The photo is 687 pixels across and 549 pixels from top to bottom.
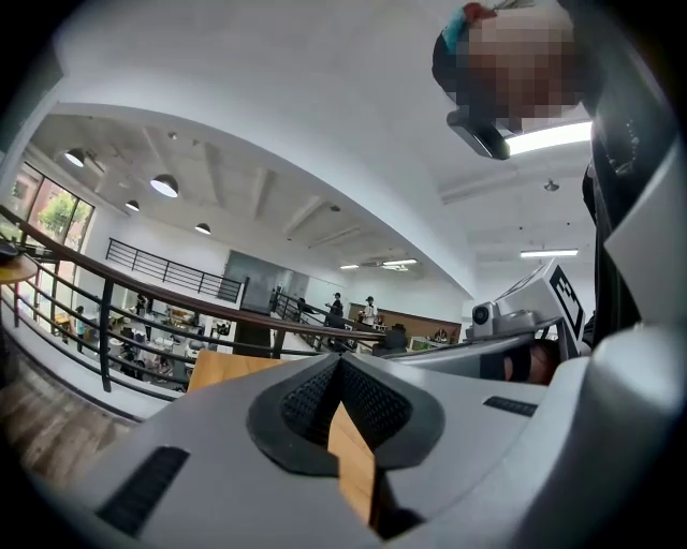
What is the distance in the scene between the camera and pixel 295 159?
3.581ft

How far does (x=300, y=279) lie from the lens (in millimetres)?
6658

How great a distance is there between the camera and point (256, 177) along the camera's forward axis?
349.8 centimetres

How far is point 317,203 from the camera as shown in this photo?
3.883 m

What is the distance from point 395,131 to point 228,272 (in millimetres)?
6660

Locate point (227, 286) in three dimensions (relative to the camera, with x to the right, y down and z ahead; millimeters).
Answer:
(-4396, 468, 5453)

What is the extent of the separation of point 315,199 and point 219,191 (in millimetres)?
3265

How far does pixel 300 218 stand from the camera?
188.33 inches

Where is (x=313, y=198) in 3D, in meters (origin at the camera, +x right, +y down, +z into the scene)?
(-0.725, -1.983, 3.967)

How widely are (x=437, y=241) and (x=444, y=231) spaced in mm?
439

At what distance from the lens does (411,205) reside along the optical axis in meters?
1.959

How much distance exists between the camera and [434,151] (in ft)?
6.054

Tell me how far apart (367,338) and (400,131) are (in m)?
2.667

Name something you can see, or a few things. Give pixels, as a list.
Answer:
- black metal railing [161,290]

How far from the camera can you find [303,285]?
6.673 metres

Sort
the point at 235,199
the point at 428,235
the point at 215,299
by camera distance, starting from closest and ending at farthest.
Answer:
the point at 428,235 < the point at 235,199 < the point at 215,299

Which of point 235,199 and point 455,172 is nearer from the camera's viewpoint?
point 455,172

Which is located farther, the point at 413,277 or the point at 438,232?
the point at 413,277
